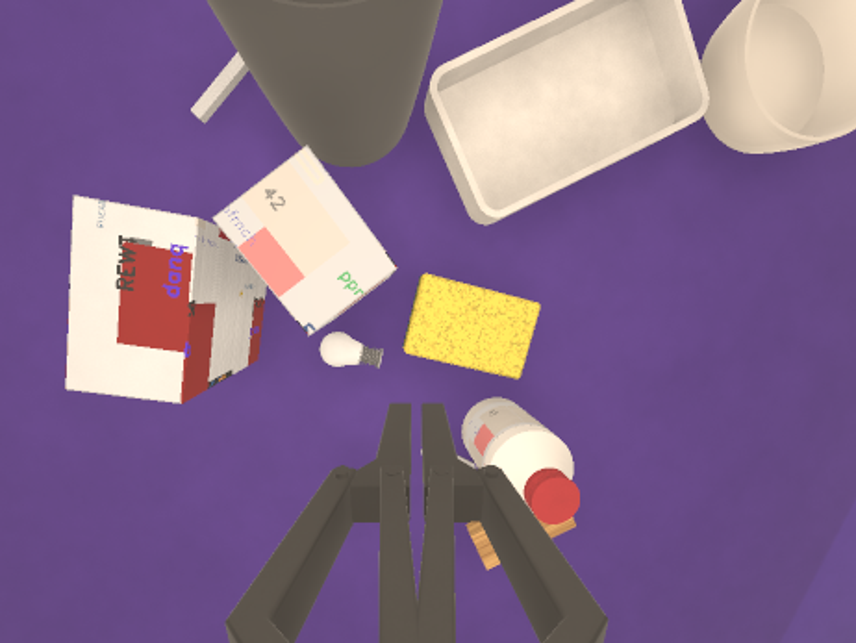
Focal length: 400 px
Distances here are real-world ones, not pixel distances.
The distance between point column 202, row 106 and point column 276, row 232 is 18 cm.
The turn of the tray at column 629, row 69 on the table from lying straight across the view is 26°.
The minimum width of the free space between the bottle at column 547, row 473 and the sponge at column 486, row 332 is 2 cm.
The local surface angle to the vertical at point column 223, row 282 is 0°.
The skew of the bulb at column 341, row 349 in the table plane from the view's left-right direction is 14°.
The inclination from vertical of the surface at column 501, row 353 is 90°.
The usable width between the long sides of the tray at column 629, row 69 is 10 cm.
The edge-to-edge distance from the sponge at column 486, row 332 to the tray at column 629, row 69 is 5 cm.
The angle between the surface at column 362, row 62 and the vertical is 1°.
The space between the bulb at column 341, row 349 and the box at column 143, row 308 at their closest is 5 cm.
